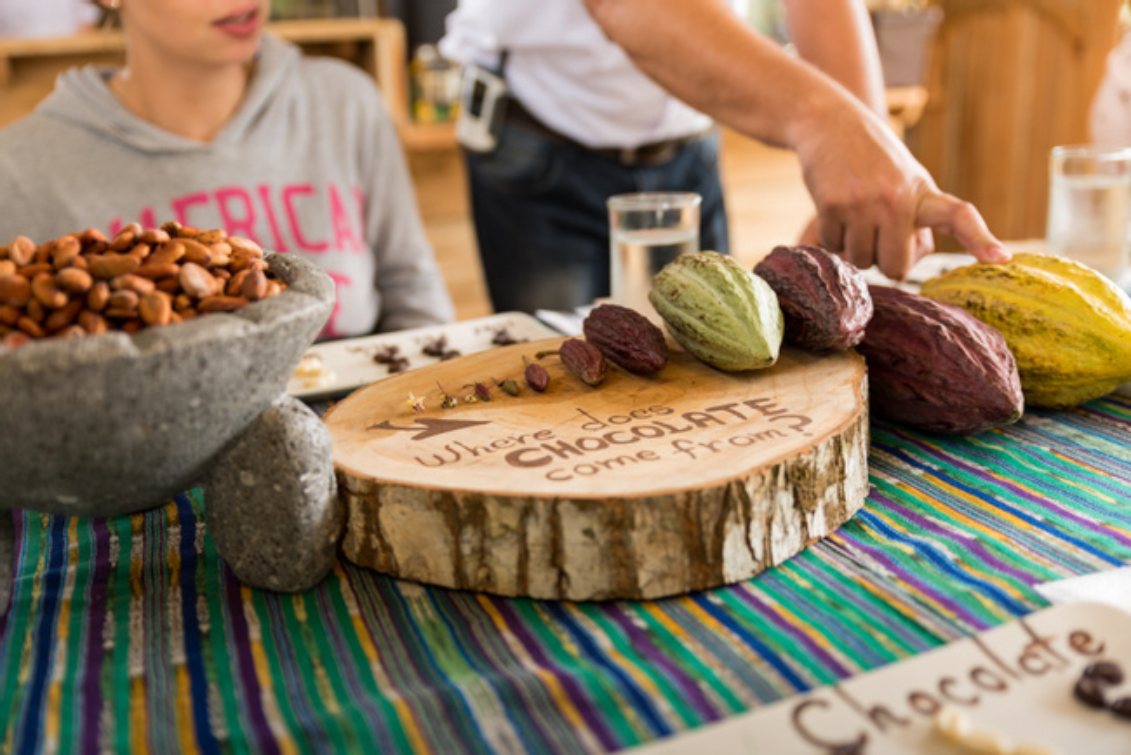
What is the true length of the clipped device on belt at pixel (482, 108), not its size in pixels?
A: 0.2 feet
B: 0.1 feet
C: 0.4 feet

C

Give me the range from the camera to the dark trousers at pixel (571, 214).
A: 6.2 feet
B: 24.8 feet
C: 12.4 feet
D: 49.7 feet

A

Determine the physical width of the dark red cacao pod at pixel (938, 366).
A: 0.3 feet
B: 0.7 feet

A

